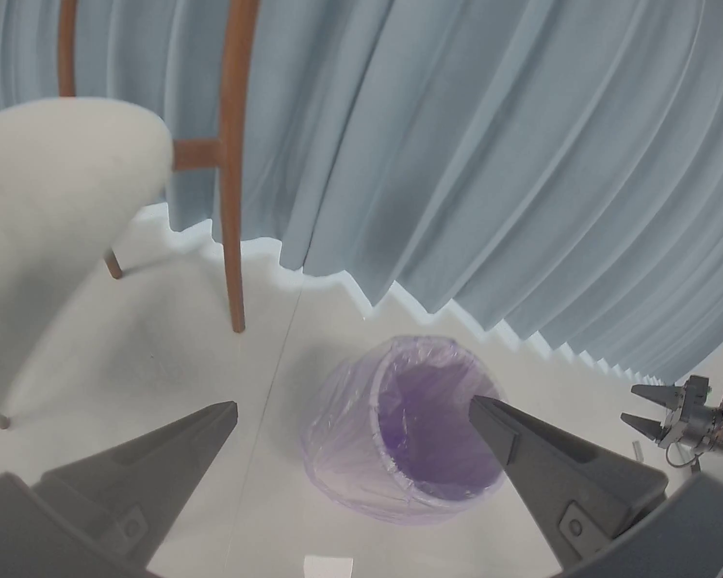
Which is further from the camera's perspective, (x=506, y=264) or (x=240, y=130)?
(x=506, y=264)

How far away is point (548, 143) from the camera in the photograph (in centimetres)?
37.1

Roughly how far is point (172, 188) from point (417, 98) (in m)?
0.57

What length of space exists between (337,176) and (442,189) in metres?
0.20

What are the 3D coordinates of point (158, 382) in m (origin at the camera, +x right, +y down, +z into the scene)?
(-0.371, 0.177, 0.365)

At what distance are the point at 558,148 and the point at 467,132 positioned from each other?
20.1cm

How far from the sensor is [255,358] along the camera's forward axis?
18.82 inches

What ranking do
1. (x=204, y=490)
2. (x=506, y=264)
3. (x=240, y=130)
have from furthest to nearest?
(x=506, y=264) → (x=204, y=490) → (x=240, y=130)

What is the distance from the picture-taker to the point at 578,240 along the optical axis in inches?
18.96

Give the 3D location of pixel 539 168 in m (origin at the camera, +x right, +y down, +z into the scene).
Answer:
(0.350, -0.230, 0.401)

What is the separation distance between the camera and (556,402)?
688 mm

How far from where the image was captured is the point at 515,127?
39.8 cm

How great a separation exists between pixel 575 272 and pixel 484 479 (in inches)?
24.14

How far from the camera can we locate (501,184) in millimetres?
463

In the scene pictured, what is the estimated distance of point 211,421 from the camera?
73mm

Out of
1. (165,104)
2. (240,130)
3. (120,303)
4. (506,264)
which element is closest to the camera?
(240,130)

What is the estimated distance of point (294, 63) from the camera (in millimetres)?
338

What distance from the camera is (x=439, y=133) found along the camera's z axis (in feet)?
1.35

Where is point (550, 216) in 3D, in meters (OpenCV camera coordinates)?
(0.457, -0.168, 0.507)

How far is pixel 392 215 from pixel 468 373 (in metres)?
0.36

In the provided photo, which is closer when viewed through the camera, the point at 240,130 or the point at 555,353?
the point at 240,130

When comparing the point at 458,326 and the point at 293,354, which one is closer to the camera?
the point at 293,354

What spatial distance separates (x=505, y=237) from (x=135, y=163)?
28.45 inches
